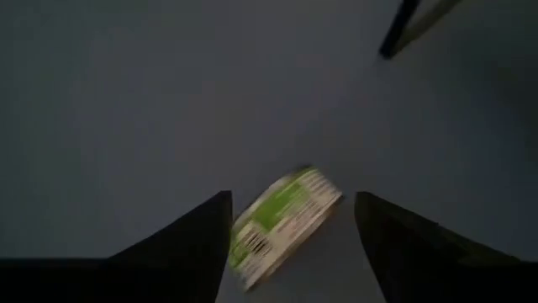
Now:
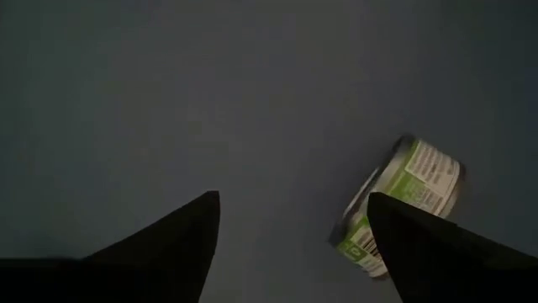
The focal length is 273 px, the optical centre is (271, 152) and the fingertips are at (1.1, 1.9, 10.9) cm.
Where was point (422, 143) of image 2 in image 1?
[316, 171]
